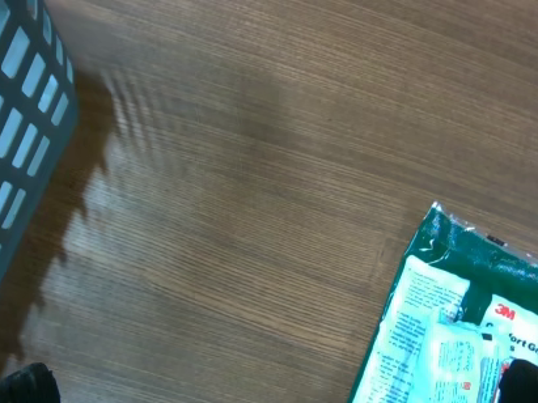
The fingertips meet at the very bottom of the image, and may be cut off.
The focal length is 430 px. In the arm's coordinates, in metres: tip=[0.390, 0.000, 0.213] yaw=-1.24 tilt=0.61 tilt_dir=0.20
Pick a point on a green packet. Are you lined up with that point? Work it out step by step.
Green packet: pixel (469, 281)
Going straight down, the gripper lands at: (250, 325)
Gap right in the picture ≈ 0.165 m
Gap up in the picture ≈ 0.034 m
Picture right, in the arm's axes = (cos(yaw), sin(yaw)) = (cos(-1.24), sin(-1.24)) = (0.325, -0.946)
Picture up, in the arm's axes = (-sin(yaw), cos(yaw)) = (0.946, 0.325)
Move = gap right · picture right + gap up · picture up = 0.165 · (0.325, -0.946) + 0.034 · (0.946, 0.325) = (0.086, -0.145) m
New position = tip + move = (0.390, 0.000) + (0.086, -0.145) = (0.476, -0.145) m
Distance to move = √(0.086² + (-0.145)²) = 0.169 m
Lined up (within 0.02 m)? 0.169 ≥ 0.02, so no
